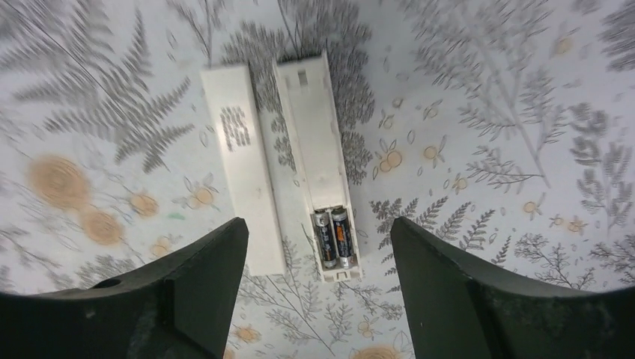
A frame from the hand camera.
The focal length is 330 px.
Q: how wide would u say the separate white cover at column 242, row 164 is
Tell me briefly.
A: It measures about 0.028 meters.
Q: What depth does the camera see the separate white cover at column 242, row 164 at? Tell me briefly.
A: 0.212 meters, roughly.
Q: Give me the range from the camera to the remote control at column 311, row 142. Tell me briefly.
A: Maybe 0.187 meters.
